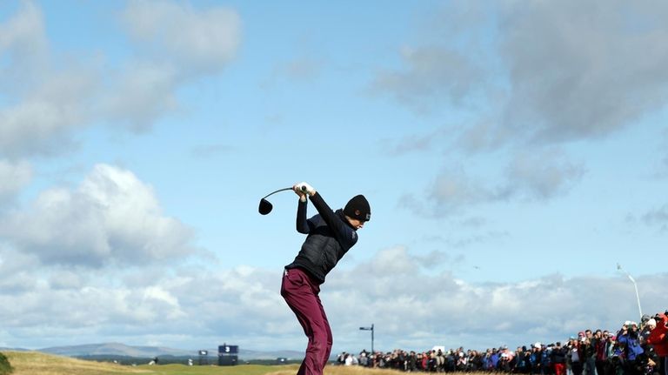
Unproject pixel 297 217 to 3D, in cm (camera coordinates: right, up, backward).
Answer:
(-44, -37, -1146)

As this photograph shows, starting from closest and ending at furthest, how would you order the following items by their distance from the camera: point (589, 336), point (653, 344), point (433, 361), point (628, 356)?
point (653, 344) < point (628, 356) < point (589, 336) < point (433, 361)

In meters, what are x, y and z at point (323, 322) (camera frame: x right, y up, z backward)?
(-0.12, -1.65, -11.44)

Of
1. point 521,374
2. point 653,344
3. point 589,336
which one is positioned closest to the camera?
point 653,344

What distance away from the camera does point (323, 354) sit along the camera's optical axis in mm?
11281

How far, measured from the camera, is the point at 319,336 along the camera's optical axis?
37.2 feet

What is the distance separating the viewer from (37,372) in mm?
55812

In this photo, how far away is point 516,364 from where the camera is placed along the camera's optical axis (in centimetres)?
5138

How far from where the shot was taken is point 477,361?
58.3 metres

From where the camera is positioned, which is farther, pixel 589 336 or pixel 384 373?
pixel 384 373

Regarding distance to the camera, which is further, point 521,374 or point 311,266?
point 521,374

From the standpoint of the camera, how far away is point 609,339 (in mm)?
36656

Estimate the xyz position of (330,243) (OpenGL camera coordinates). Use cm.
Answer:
(-5, -68, -1138)

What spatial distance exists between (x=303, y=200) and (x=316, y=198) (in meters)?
0.39

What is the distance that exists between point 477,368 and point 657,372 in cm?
2687

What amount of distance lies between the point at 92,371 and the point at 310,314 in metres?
55.3

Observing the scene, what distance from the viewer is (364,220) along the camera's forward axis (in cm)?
1162

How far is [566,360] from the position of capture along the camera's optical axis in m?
44.3

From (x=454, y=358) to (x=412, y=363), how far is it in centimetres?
705

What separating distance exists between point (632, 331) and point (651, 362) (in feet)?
12.6

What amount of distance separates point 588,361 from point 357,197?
1164 inches

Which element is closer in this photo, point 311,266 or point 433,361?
point 311,266

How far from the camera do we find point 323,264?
11.4 metres
